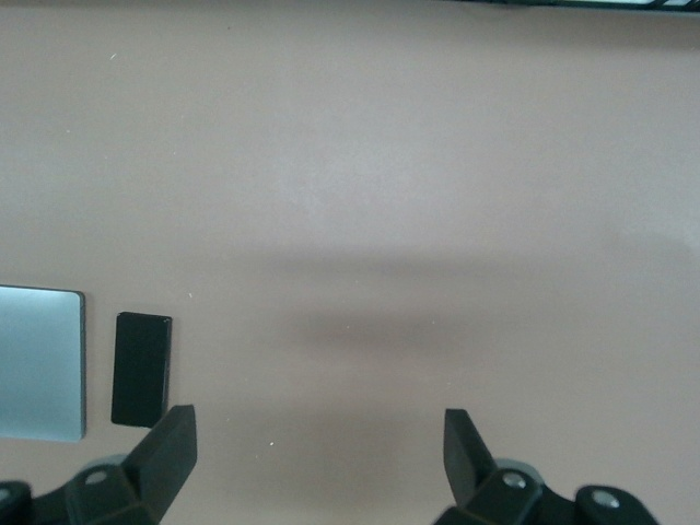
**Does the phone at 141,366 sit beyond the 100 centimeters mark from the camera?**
No

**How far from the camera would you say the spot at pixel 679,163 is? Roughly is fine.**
53 centimeters

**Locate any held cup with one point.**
No held cup in this image

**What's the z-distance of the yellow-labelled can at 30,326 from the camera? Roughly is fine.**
Can't see any yellow-labelled can

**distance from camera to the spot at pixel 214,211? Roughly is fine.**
55 centimeters

